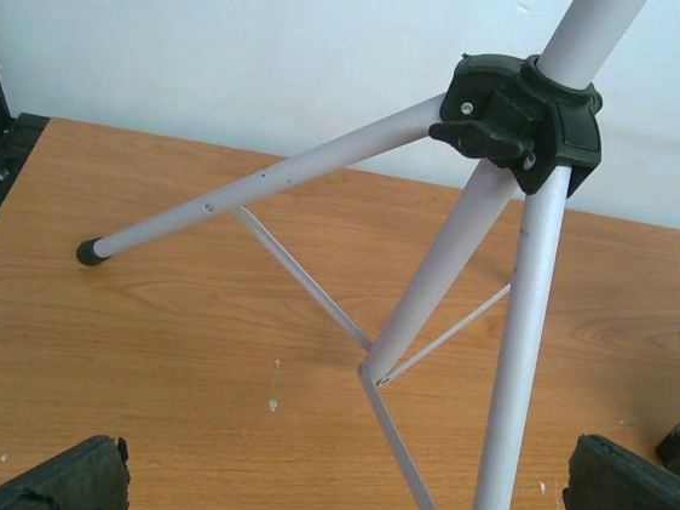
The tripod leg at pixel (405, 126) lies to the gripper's right.
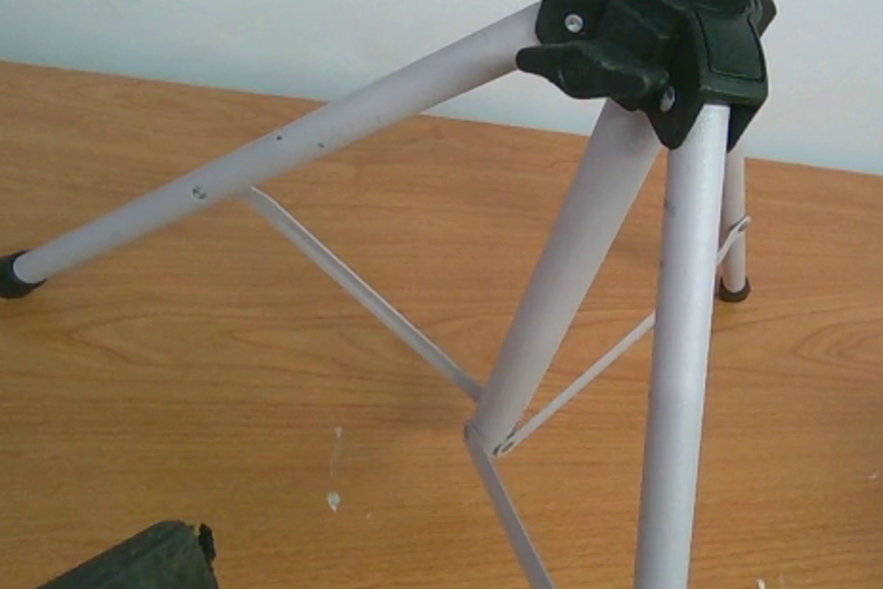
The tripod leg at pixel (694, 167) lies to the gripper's right.
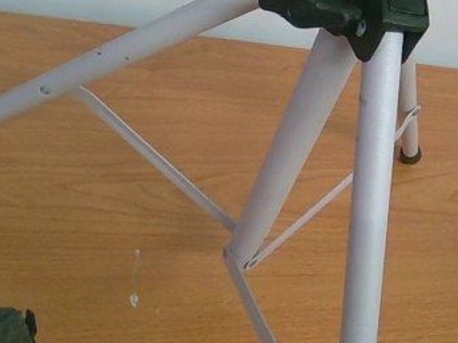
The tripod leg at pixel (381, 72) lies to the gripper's right.
